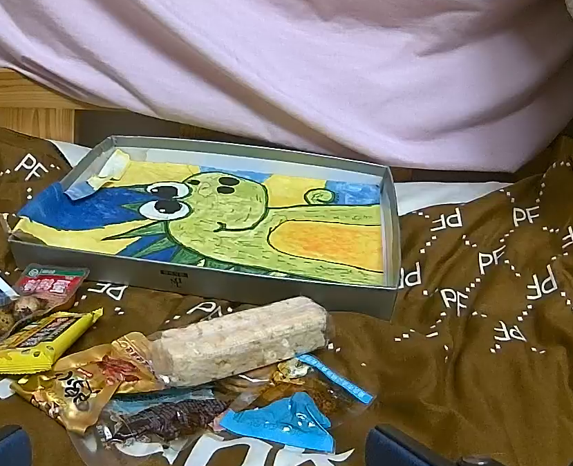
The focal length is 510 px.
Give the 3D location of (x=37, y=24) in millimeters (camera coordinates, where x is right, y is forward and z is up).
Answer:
(-312, 588, 288)

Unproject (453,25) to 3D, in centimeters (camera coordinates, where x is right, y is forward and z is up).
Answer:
(23.3, 63.6, 28.2)

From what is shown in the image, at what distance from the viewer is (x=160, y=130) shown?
66.2 centimetres

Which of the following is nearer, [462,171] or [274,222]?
[274,222]

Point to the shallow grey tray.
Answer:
(390, 243)

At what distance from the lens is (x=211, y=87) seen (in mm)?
615

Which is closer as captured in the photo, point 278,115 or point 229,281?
point 229,281

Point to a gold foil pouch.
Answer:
(82, 384)

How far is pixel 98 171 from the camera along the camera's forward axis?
1.982 feet

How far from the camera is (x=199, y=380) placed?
12.61 inches

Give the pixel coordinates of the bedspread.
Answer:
[538, 325]

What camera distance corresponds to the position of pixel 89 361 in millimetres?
321

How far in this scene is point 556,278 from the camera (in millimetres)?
435

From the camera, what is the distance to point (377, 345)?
1.251 feet

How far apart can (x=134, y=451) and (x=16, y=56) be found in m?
0.57

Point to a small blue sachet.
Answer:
(279, 422)

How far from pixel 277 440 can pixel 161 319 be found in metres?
0.17

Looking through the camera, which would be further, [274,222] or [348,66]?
[348,66]

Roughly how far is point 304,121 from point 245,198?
0.395ft

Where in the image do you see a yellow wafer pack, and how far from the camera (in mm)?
(41,346), 301 mm

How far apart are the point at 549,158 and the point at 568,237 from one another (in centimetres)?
24.2

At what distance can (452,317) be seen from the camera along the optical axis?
17.03 inches

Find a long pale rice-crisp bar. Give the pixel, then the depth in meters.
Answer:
(241, 339), 0.335 meters
